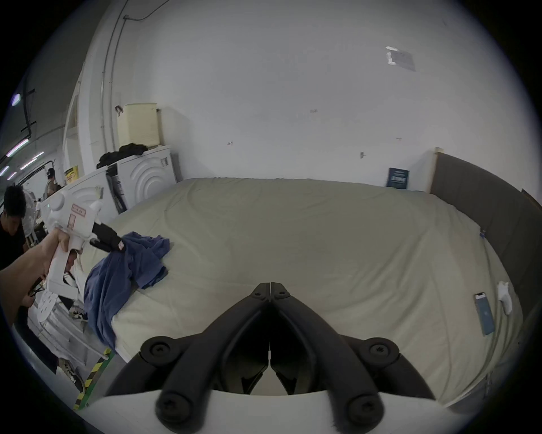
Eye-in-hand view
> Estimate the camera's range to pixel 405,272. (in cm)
29.7 cm
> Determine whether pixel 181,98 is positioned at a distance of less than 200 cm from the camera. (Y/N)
Y
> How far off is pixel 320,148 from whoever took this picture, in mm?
1011 mm
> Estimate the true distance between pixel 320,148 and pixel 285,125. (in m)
0.290 m
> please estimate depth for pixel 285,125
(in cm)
99.1 cm
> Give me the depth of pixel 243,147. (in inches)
44.7 in
